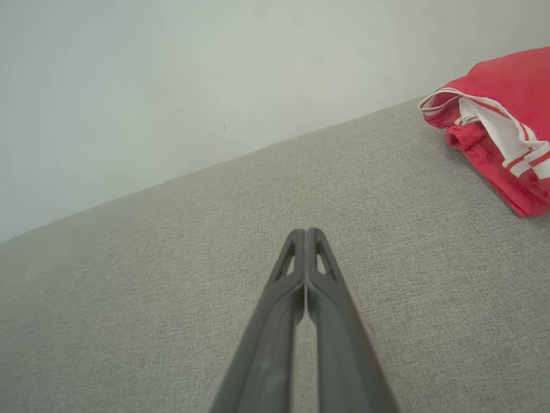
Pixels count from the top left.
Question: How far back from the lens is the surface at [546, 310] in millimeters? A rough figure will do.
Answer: 137

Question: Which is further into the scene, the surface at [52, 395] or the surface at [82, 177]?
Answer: surface at [82, 177]

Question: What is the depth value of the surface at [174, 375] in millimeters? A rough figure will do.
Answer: 198

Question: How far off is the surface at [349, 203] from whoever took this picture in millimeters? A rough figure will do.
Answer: 262

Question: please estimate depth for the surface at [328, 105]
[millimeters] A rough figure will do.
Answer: 607

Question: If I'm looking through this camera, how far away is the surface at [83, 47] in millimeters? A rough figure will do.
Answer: 575

